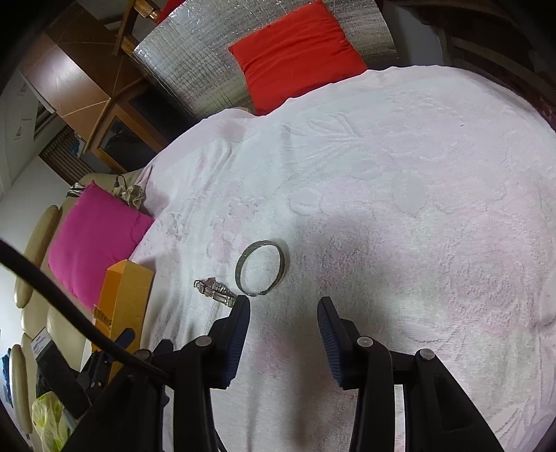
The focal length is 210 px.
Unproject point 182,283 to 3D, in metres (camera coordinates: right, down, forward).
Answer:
(-0.151, 0.060, 0.298)

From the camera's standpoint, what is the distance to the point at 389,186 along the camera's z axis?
0.624 feet

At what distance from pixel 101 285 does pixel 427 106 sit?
865mm

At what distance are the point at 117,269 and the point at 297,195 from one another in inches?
17.87

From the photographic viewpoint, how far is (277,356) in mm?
167

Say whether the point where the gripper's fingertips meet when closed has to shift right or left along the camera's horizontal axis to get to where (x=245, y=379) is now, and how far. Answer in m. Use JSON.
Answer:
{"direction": "left", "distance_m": 0.035}

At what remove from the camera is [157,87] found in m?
0.68

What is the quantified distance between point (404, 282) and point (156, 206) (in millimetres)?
716

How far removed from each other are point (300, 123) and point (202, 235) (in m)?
0.27

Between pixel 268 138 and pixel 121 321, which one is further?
pixel 268 138

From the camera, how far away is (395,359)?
0.220ft

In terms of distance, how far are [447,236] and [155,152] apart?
1.09 metres

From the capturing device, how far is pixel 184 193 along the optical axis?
495 millimetres

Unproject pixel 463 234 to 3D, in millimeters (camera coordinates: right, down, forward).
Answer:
(155, -9, 132)

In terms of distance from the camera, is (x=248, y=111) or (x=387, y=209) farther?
(x=248, y=111)

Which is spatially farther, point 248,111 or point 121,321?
point 248,111

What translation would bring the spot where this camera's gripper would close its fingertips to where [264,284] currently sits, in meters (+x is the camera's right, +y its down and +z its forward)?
(-0.019, 0.004, 0.084)

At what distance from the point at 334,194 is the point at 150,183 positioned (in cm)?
63.8

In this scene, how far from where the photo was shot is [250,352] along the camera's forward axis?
0.18 meters

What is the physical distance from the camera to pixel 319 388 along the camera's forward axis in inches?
5.34

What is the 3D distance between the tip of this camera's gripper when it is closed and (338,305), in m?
0.06

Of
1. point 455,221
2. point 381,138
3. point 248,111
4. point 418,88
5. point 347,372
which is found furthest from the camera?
point 248,111

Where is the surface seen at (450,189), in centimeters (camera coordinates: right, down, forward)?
(16.3, -5.3, 15.4)

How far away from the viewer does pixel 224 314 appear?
0.722ft

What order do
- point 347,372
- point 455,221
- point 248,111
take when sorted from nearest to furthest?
point 347,372, point 455,221, point 248,111

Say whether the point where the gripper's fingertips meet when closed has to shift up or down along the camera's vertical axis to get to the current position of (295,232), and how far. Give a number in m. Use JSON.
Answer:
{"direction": "up", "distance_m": 0.049}

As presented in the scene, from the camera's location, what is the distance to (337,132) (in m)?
0.28
